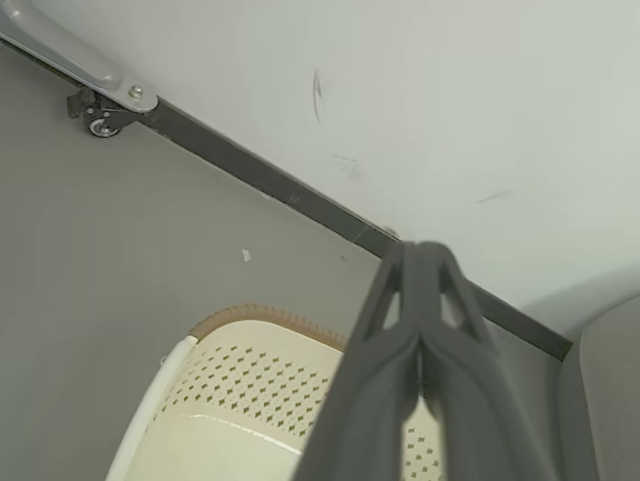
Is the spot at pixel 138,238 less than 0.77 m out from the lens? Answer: Yes.
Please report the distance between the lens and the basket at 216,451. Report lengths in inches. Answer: It's 20.2 in away.
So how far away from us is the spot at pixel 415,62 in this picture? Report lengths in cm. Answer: Estimated at 55.6 cm.
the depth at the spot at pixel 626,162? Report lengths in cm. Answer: It's roughly 57.4 cm from the lens.
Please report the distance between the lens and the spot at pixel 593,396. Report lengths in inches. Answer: It's about 25.3 in away.
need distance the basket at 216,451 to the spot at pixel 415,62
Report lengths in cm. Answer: Just about 41.4 cm.
